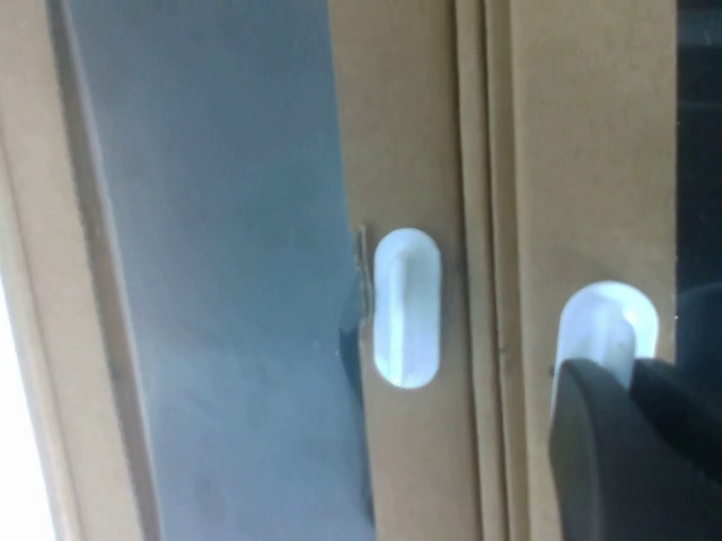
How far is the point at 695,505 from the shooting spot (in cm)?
6.4

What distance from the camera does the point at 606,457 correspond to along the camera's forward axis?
7.7 centimetres

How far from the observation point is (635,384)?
0.102 m

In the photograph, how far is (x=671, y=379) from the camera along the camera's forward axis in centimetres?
10.3

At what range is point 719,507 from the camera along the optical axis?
6.3cm

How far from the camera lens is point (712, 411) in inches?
3.55

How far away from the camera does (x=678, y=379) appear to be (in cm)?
10.3
